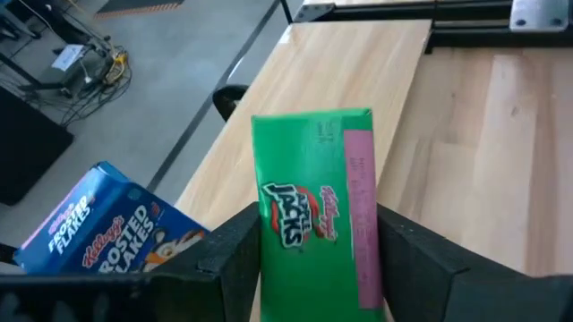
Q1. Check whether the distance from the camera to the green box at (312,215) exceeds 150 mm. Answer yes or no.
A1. No.

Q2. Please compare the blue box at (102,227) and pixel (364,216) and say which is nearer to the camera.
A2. Pixel (364,216).

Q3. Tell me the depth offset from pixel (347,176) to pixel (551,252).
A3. About 137 mm.

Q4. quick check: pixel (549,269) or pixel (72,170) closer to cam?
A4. Pixel (549,269).

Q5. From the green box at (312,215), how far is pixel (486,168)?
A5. About 259 mm.

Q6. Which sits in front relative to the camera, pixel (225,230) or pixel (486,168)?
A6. Pixel (225,230).

